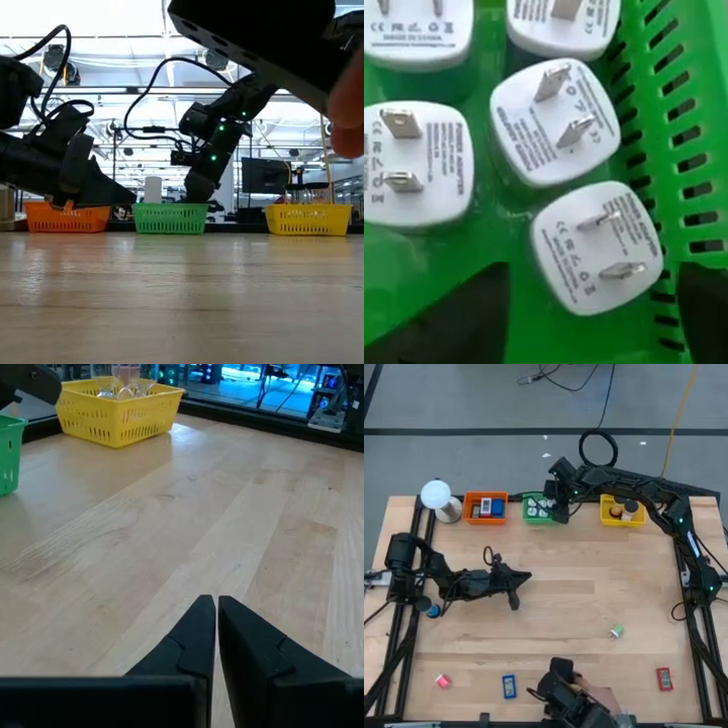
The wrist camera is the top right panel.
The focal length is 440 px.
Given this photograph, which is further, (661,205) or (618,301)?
(661,205)

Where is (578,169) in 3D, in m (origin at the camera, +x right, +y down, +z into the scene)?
(0.008, -0.003, 0.109)

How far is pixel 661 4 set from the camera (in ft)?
0.375

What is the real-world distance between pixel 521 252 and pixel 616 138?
0.162ft

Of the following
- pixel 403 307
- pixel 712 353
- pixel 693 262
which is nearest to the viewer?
pixel 712 353

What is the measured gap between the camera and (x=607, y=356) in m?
0.136

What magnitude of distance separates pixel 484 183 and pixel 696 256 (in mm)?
67

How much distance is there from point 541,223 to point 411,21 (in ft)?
0.192

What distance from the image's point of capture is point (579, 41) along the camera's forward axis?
114 mm

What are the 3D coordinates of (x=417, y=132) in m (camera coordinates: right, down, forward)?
(-0.029, -0.011, 0.100)

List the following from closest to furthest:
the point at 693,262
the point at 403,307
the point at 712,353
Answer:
the point at 712,353 < the point at 693,262 < the point at 403,307

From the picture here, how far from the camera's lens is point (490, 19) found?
150 millimetres

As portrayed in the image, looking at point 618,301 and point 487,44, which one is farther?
point 487,44

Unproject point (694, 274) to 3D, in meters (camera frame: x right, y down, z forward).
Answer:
(0.033, 0.020, 0.095)

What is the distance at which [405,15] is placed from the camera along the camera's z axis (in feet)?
0.358

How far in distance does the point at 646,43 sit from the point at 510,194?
0.195 feet

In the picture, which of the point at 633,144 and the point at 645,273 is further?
the point at 633,144

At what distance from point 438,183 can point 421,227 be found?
0.011 meters

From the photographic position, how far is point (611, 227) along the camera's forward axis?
0.352ft

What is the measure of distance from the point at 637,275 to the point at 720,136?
0.037 metres

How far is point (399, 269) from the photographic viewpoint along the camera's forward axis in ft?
0.435

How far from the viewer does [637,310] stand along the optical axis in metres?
0.140

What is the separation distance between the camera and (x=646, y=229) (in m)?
0.108
